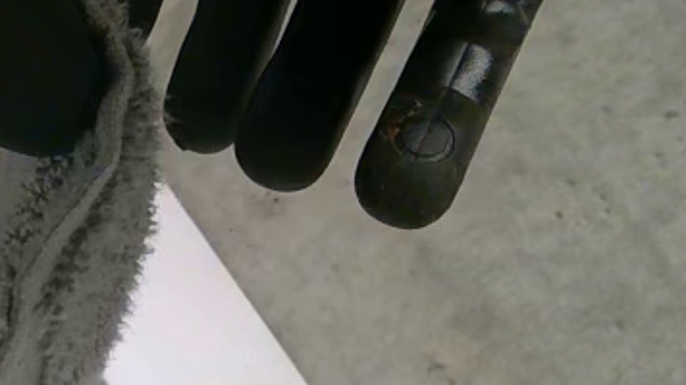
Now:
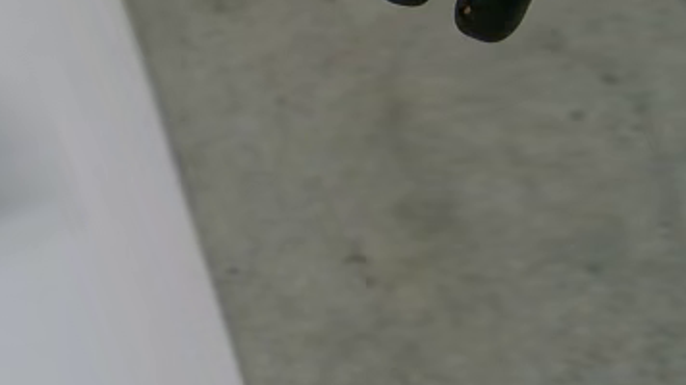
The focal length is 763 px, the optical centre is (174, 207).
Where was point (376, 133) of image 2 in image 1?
[415, 270]
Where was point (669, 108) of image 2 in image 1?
[626, 190]
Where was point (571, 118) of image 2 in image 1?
[555, 218]
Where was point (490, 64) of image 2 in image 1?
[479, 196]
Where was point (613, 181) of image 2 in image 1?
[607, 255]
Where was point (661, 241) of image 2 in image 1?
[664, 289]
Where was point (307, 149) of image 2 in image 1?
[367, 296]
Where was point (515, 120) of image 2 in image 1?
[514, 231]
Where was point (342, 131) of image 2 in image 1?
[389, 276]
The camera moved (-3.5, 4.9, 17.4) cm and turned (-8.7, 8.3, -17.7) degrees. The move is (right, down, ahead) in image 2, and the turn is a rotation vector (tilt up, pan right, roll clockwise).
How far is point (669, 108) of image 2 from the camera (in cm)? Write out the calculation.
In image 1: (626, 190)
Lens distortion: too large to triangulate
Depth by eye: about 45.6 cm
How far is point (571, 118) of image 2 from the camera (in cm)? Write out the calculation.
In image 1: (555, 218)
Lens distortion: small
Without the rotation = (555, 218) rotated by (8.7, -8.3, 17.7) degrees = (424, 199)
Parallax in x = 424 - 571 = -147 px
Pixels from centre = 424 - 174 = 250 px
Depth = (focal length * move right - pixels from centre * move ahead) / parallax = (763 * (-3.5) - 250 * 17.4) / (-147) = (-2670.5 - 4350) / (-147) = -7020.5 / (-147) = 47.8 cm
